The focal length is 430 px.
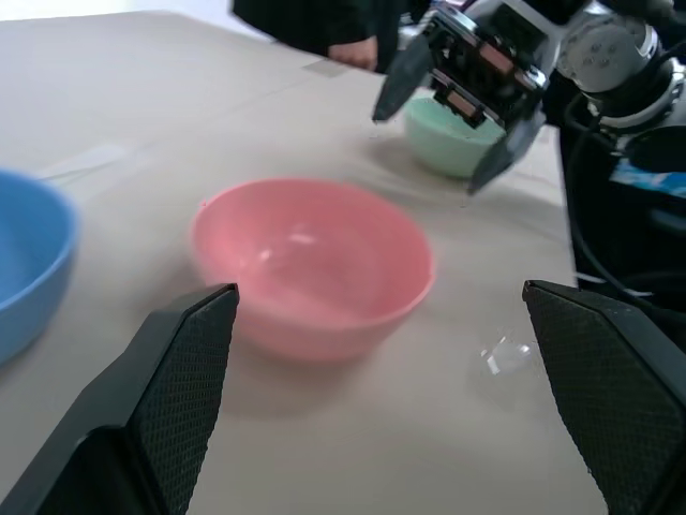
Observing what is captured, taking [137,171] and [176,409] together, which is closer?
[176,409]

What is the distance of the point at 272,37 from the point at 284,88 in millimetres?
398

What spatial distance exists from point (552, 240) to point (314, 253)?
0.787ft

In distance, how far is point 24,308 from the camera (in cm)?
17.3

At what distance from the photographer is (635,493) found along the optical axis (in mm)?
64

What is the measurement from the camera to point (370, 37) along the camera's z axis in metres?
0.865

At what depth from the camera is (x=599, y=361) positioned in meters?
0.074

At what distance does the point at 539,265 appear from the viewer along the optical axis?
0.357 metres

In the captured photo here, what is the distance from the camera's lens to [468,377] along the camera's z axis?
246 mm

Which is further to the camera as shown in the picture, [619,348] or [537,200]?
[537,200]

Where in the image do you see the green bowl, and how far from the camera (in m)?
(450, 137), 0.413 m

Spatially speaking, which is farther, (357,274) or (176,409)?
(357,274)

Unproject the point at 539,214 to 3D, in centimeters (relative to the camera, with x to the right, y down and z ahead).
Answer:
(20.3, -4.7, 43.5)

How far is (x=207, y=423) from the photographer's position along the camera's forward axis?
0.266ft

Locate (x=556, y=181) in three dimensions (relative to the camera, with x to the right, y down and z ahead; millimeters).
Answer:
(260, -95, 511)

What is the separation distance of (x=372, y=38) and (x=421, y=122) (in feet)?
1.776

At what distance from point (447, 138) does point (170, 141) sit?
0.272 m

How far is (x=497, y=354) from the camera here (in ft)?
0.864
